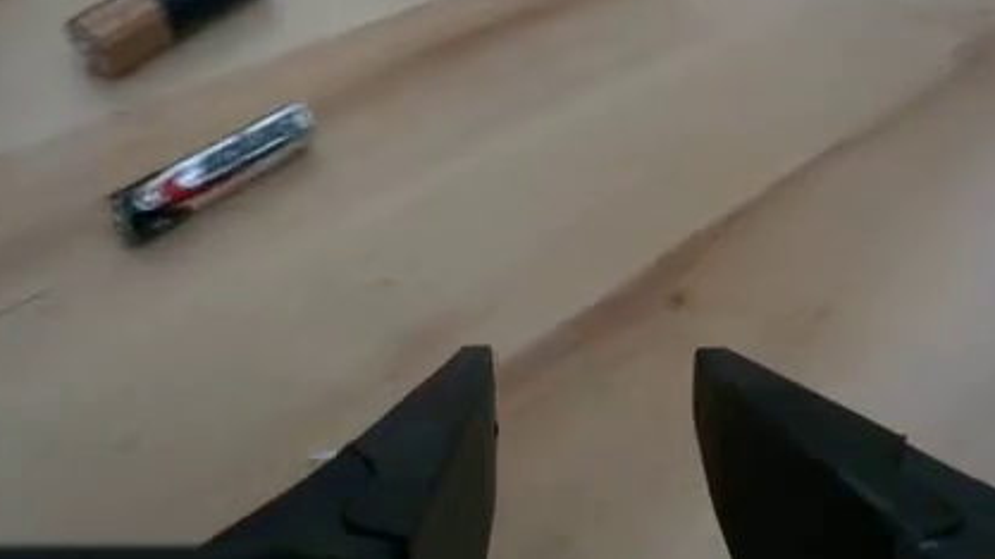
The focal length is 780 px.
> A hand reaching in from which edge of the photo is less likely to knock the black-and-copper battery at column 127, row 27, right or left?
right
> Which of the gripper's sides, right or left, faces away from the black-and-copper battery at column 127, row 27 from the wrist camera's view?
right
